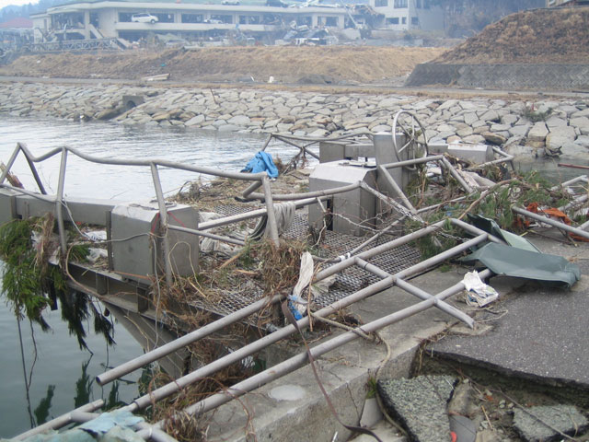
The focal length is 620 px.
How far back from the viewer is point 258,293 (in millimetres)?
4977

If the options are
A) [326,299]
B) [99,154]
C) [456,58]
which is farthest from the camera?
[456,58]

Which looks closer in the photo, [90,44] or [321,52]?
[321,52]

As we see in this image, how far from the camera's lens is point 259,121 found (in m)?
32.2

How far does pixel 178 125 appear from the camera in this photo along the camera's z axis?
3431cm

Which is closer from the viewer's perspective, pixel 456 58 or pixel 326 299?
pixel 326 299

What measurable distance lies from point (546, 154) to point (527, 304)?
60.3ft

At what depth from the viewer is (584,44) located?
1458 inches

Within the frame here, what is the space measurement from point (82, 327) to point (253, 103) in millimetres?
29467

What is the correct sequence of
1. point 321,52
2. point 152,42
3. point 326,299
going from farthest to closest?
1. point 152,42
2. point 321,52
3. point 326,299

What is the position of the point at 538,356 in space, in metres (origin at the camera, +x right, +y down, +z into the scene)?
(1.54, 0.86, 3.94)

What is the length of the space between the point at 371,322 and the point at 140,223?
6.40 feet

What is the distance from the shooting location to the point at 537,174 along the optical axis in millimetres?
7613

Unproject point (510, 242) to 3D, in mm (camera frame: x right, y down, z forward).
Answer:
(1901, 191, 5504)

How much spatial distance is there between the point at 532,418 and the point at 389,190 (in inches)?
134

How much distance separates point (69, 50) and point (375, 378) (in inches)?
3172

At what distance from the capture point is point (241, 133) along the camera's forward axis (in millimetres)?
30703

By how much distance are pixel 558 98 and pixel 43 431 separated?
2791 centimetres

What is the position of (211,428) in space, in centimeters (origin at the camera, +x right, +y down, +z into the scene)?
(-44, 108, 327)

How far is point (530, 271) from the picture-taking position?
5020 mm

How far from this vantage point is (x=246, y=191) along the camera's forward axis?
4859 millimetres

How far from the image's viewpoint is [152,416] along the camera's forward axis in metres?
3.39
